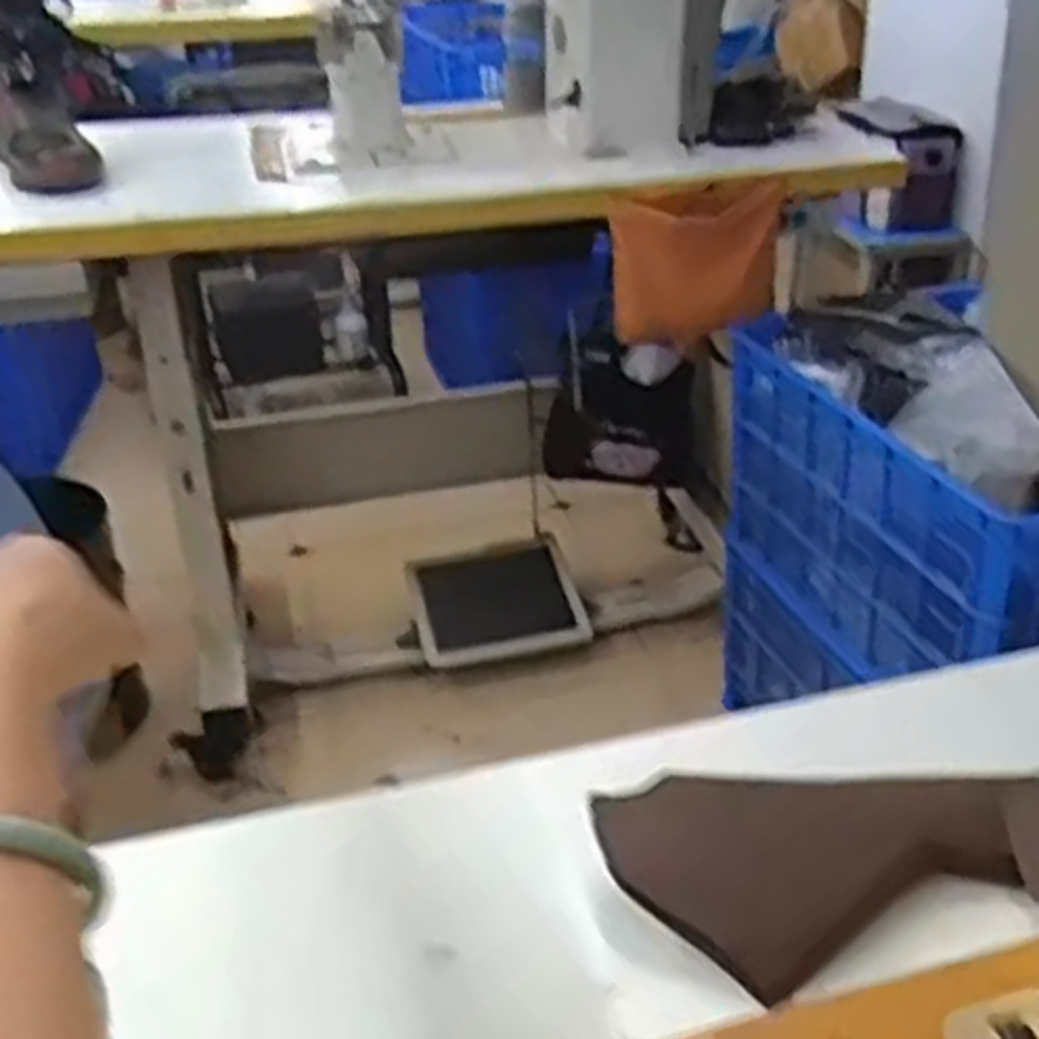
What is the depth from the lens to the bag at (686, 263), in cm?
156.7
